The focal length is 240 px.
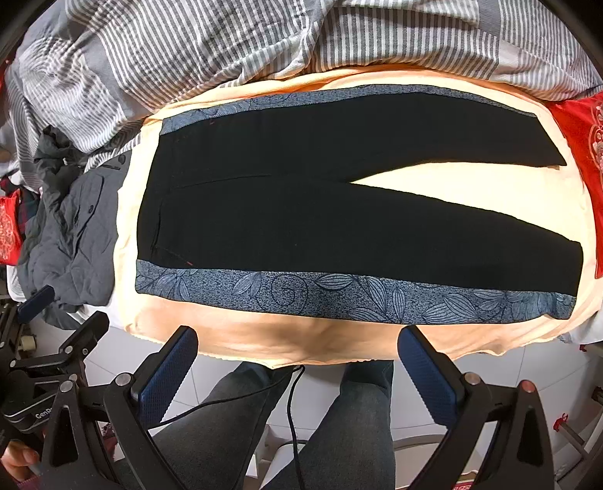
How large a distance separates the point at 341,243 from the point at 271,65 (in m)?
0.333

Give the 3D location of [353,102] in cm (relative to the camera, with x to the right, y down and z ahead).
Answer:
(8.2, -22.9, 32.8)

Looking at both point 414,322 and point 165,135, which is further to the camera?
point 165,135

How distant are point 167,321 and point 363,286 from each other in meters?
0.333

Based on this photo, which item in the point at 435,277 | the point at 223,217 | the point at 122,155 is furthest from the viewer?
the point at 122,155

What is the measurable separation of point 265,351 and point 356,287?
6.76 inches

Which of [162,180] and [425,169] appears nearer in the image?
[425,169]

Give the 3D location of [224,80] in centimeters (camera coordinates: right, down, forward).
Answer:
(-14.5, -31.4, 35.8)

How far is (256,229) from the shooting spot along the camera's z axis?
12.97 inches

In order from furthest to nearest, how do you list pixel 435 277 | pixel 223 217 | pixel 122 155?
pixel 122 155, pixel 223 217, pixel 435 277

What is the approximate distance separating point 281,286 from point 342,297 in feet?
0.272

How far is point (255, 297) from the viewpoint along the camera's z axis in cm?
32.2

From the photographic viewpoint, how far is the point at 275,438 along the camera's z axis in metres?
0.784

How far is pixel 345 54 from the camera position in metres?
0.300

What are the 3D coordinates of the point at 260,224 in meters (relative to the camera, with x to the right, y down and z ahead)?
(-0.057, -0.029, 0.330)

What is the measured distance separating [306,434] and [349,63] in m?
1.175

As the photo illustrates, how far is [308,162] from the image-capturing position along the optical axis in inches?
13.03

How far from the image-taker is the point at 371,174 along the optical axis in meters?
0.311

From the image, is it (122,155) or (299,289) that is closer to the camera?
(299,289)

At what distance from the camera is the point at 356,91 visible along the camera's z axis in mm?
332

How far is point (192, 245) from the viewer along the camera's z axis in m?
0.342

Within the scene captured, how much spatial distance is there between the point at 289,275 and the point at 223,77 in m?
0.380

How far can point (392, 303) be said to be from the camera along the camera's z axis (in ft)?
0.931
